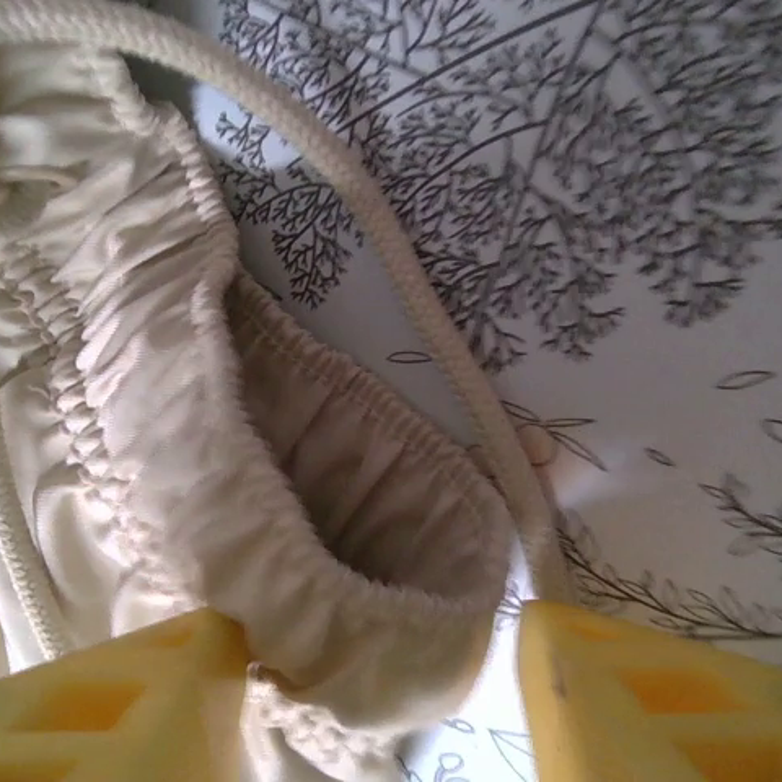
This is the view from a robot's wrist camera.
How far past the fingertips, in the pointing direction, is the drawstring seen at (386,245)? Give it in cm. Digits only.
2.5

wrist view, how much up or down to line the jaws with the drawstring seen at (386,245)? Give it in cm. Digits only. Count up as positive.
5.1

